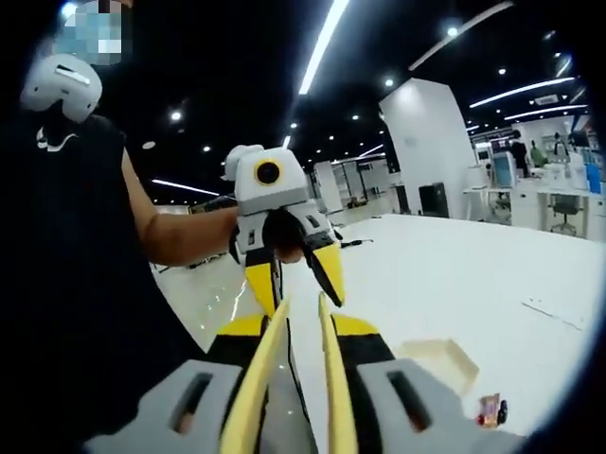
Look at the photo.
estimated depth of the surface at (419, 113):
2.2 m
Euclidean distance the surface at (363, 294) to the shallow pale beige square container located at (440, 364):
0.4 m
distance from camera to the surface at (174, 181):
4.5 m
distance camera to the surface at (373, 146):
5.1 m
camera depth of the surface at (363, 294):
0.6 m
